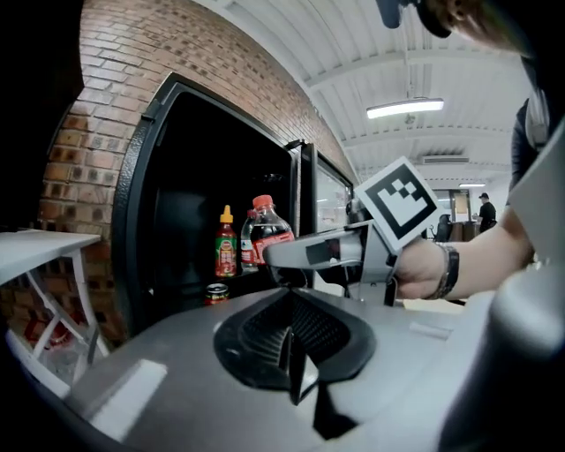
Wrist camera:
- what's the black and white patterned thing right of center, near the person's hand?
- It's a square fiducial marker tag.
- Is the camera closer to point (x=335, y=146) than to the small can at (x=217, y=294)?
- no
- What's the distance to point (x=395, y=133) from the camera position (centimetres)?
- 200.7 centimeters
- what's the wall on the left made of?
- Brown brick
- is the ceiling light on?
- Yes, it's lit
- Estimate how far from the lens point (x=282, y=112) is. Measure in centimetres.
- 92.1 centimeters
- What distance separates point (x=328, y=178) from the camera (centimetres)?
- 45.4 centimeters
